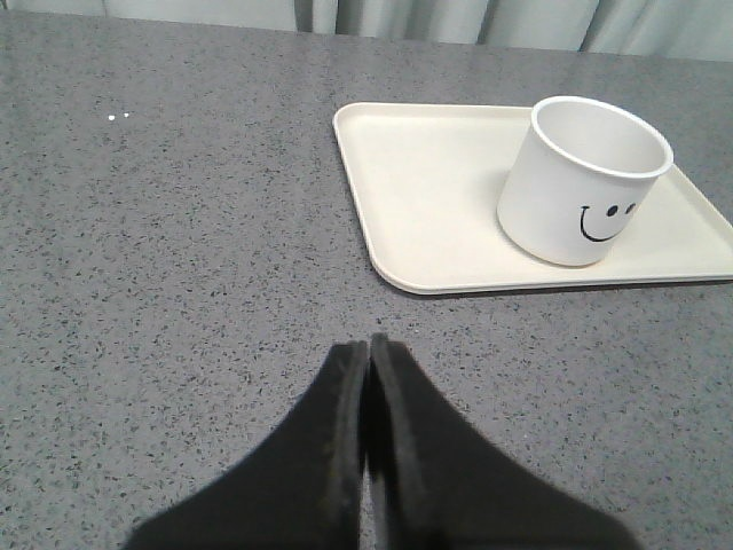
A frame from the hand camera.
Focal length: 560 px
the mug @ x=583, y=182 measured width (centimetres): 8.1
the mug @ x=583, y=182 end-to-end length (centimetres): 11.6
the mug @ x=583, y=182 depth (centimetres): 34.4
